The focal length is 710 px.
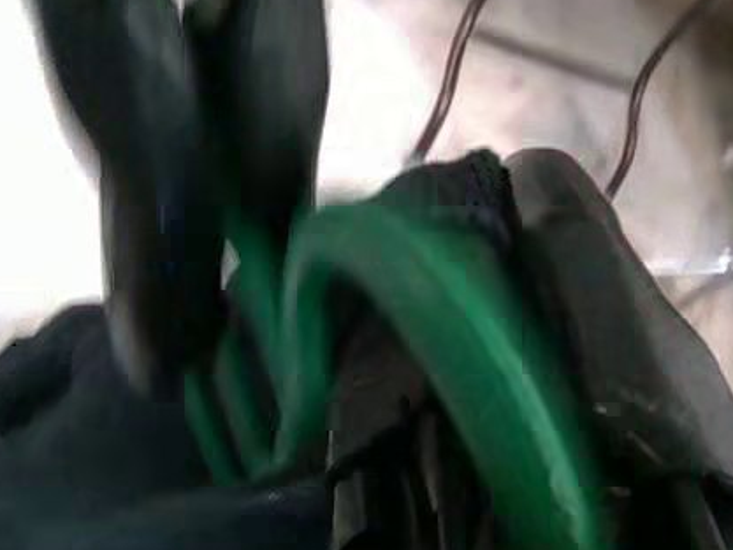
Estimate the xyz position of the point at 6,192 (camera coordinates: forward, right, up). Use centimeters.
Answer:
(77.8, -38.2, 8.9)

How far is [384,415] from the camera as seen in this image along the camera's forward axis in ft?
0.209

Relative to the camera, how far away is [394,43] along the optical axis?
1054 millimetres

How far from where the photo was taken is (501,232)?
0.213ft

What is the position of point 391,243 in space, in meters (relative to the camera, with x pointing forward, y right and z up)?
(0.062, 0.002, 0.003)

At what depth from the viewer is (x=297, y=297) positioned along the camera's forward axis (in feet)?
0.257

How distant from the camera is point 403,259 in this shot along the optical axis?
6.1 cm

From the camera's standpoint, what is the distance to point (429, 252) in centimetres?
6.0

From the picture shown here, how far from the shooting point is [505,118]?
1143 millimetres

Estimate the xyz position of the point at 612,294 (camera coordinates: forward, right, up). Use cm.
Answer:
(5.8, 2.1, -0.2)

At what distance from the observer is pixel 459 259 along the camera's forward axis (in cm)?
6.0

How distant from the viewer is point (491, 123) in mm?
1122

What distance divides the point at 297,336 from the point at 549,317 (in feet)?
0.106
